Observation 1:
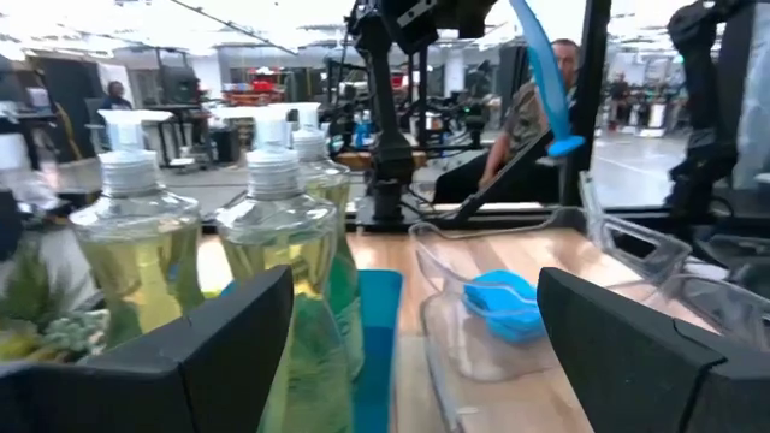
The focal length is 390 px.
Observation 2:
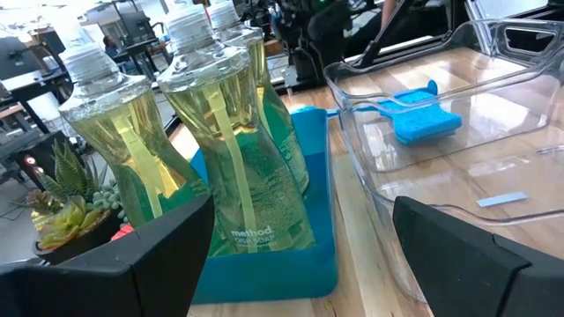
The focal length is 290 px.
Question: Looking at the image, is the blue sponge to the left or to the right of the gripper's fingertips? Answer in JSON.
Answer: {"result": "right"}

